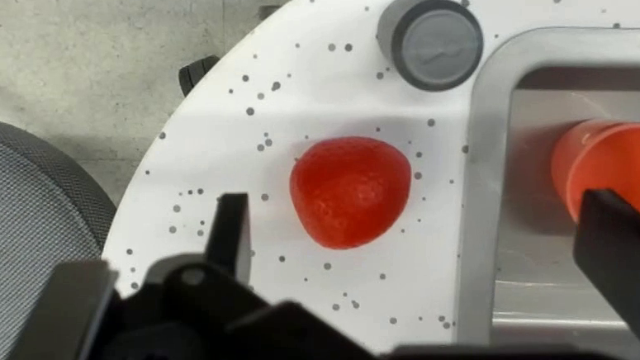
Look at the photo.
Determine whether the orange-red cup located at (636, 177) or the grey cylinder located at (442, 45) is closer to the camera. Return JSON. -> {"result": "grey cylinder"}
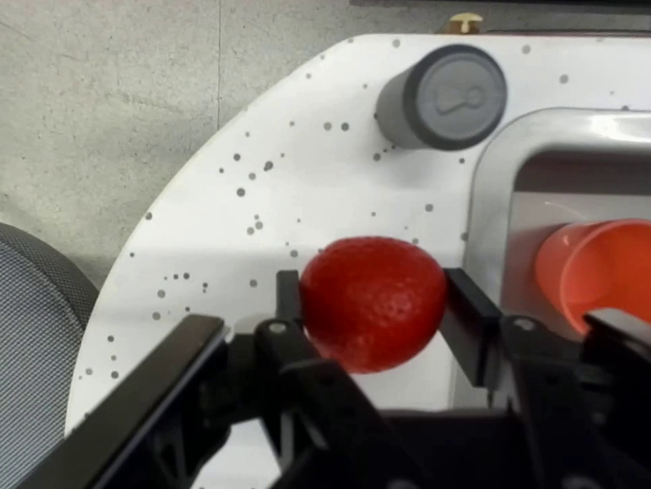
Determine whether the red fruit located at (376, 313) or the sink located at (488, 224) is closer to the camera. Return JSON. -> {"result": "red fruit"}
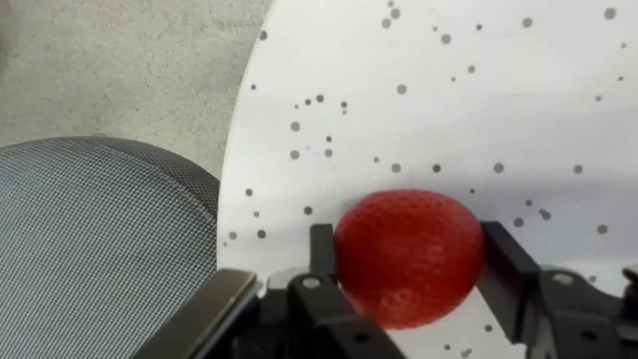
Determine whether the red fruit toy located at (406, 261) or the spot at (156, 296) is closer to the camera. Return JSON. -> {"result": "red fruit toy located at (406, 261)"}
